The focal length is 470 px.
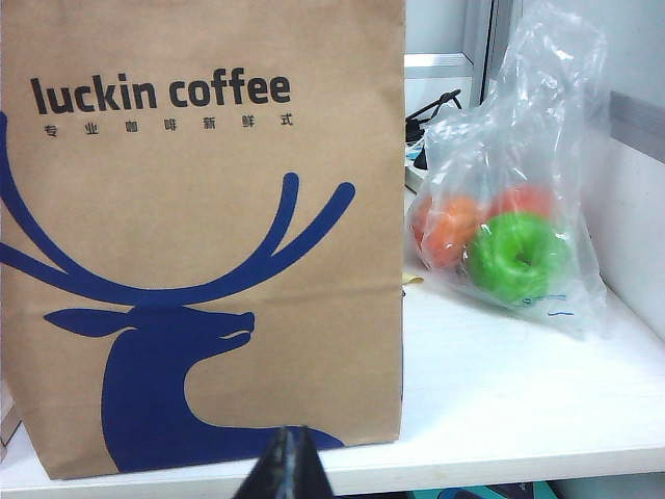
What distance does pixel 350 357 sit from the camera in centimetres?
25.4

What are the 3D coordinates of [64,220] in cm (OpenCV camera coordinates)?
(-12.4, -1.2, 21.6)

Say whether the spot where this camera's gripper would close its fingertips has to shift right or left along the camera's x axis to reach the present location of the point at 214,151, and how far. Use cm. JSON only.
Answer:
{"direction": "left", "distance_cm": 4.5}

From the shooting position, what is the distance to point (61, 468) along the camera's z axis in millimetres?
274

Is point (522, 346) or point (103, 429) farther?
point (522, 346)

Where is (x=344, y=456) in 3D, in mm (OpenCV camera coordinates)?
(4, 125, 283)

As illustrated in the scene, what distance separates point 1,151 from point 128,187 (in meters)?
0.05

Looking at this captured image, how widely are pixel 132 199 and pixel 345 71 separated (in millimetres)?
110

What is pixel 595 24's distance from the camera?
1.174 ft

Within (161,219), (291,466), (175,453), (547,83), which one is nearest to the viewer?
(291,466)

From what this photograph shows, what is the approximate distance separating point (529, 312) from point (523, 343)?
1.36 inches

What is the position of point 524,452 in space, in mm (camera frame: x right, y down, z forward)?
(110, 122, 282)

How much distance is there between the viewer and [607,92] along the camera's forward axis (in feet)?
1.17

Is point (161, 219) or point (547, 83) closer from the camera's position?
point (161, 219)

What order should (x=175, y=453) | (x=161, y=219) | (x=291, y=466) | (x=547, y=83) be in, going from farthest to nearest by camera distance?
1. (x=547, y=83)
2. (x=175, y=453)
3. (x=161, y=219)
4. (x=291, y=466)

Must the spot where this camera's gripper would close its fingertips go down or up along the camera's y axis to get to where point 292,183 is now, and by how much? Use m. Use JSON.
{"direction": "up", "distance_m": 0.066}

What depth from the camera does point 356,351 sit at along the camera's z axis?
0.25 metres

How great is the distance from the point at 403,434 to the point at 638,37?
0.35 metres

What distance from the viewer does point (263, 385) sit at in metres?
0.26

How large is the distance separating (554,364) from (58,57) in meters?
0.35

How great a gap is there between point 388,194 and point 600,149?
263 mm

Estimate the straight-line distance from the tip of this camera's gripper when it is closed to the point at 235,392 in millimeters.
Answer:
176

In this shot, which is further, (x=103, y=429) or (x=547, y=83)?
(x=547, y=83)

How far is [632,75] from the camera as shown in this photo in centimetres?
38.2

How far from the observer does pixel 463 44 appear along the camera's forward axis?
0.73 metres

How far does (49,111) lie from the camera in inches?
7.80

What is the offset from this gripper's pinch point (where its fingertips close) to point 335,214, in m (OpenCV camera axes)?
(0.007, -0.053, 0.125)
